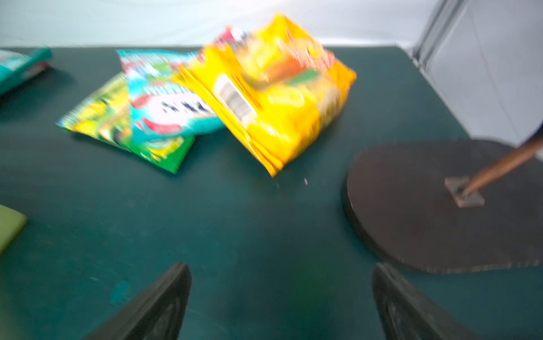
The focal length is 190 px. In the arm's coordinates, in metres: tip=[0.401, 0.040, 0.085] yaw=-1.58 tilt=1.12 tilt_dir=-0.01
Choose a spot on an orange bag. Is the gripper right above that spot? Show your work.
Orange bag: at (278, 111)
Going straight down, the gripper lands at: (276, 294)
Error right in the image ≈ 0.000 m
Error up in the image ≈ 0.136 m
Image right, in the arm's axes = (cos(yaw), sin(yaw)) = (cos(-1.58), sin(-1.58)) = (-0.009, -1.000)
Image up, in the arm's axes = (-sin(yaw), cos(yaw)) = (1.000, -0.009)
Move = error right * image right + error up * image up = 0.000 * (-0.009, -1.000) + 0.136 * (1.000, -0.009) = (0.136, -0.001) m
New position = tip + move = (0.401, 0.040) + (0.136, -0.001) = (0.537, 0.039) m
Distance to move = sqrt(0.136^2 + (-0.001)^2) = 0.136 m
Lined up (within 0.02 m)? 0.136 >= 0.02, so no
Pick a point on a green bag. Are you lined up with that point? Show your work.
Green bag: at (117, 123)
Going straight down, the gripper lands at: (276, 294)
Error right in the image ≈ -0.193 m
Error up in the image ≈ 0.158 m
Image right, in the arm's axes = (cos(yaw), sin(yaw)) = (cos(-1.58), sin(-1.58)) = (-0.009, -1.000)
Image up, in the arm's axes = (-sin(yaw), cos(yaw)) = (1.000, -0.009)
Move = error right * image right + error up * image up = -0.193 * (-0.009, -1.000) + 0.158 * (1.000, -0.009) = (0.160, 0.192) m
New position = tip + move = (0.401, 0.040) + (0.160, 0.192) = (0.561, 0.232) m
Distance to move = sqrt(0.160^2 + 0.192^2) = 0.250 m
Lined up (within 0.02 m)? 0.250 >= 0.02, so no
